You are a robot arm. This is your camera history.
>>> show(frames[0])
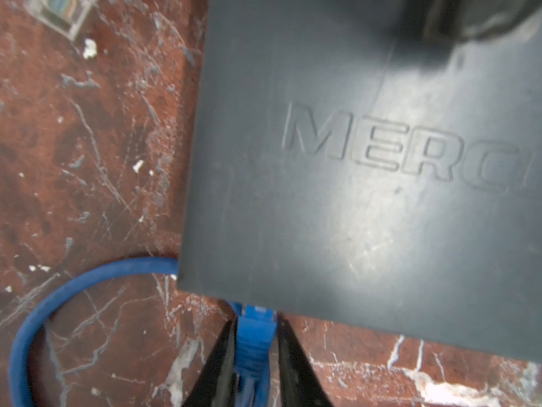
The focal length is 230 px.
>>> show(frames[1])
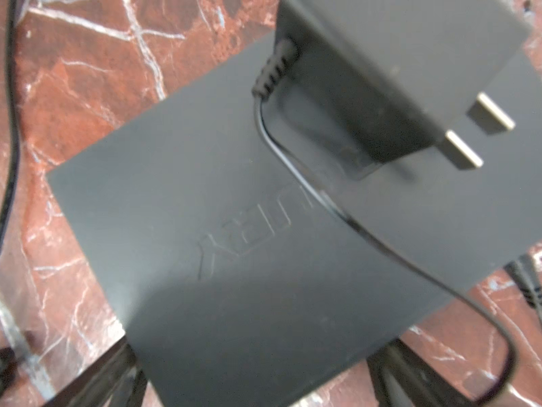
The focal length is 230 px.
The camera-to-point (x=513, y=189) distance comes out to 7.9 cm.
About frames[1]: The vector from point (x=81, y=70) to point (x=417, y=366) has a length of 16.6 cm.
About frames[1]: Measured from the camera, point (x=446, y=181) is 7.8 cm away.
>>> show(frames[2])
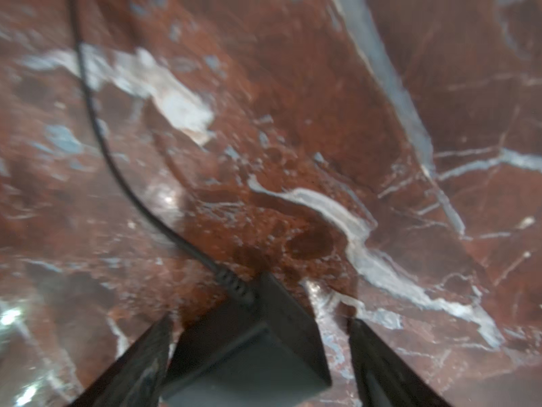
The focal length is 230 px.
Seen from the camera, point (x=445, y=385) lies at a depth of 11.3 cm.
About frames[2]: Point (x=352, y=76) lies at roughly 6.7 cm from the camera.
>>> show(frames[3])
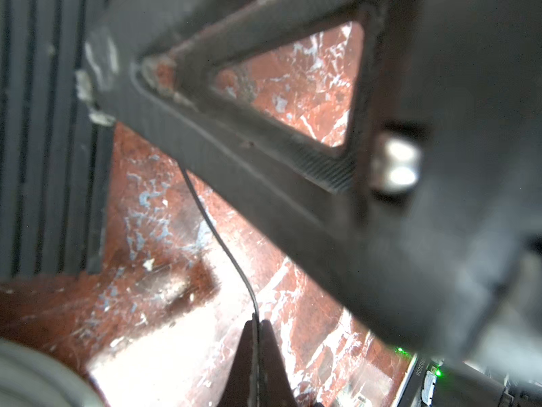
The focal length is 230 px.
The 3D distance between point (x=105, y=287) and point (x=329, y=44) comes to 15.7 cm.
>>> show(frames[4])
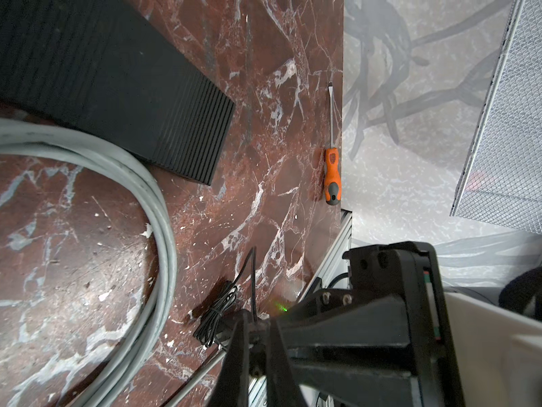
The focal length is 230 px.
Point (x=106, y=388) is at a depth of 15.4 cm.
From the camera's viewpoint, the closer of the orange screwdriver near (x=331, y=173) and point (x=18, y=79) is point (x=18, y=79).
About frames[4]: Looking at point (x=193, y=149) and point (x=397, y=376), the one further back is point (x=193, y=149).
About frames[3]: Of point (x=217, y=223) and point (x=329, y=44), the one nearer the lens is point (x=217, y=223).
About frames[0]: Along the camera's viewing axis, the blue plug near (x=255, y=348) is 8.1 cm out.
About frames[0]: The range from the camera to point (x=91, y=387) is 10.2 cm.
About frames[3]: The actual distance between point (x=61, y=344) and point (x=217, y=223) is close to 6.7 cm.
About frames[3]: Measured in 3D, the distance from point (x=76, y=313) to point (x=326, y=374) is 17.0 cm.
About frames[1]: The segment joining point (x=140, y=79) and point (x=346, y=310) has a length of 12.1 cm.
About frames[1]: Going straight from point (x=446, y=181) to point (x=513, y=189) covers 2.2 cm.
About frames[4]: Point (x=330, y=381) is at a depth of 10.1 cm.
